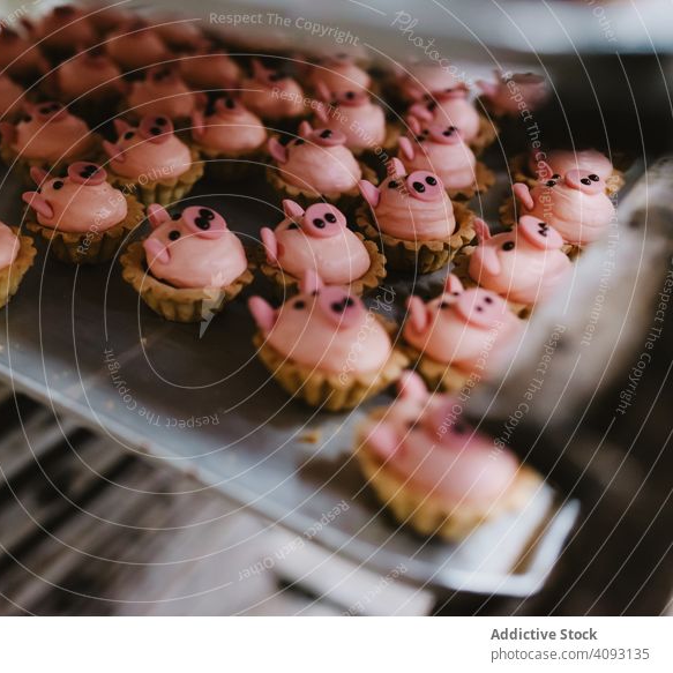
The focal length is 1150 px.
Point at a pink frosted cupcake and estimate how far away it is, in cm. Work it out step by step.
Position in the image: (439, 464)
Edges: (367, 420), (513, 510)
Size in the image = √((513 − 367)² + (510 − 420)²) = 172 px
Real size ≈ 6.8 cm
Distance from the camera = focal length × real size / size in the image = 1150 × 6.8 / 172 = 45.5 cm
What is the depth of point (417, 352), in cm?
49.3
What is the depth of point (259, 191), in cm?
60.5
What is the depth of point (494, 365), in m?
0.495
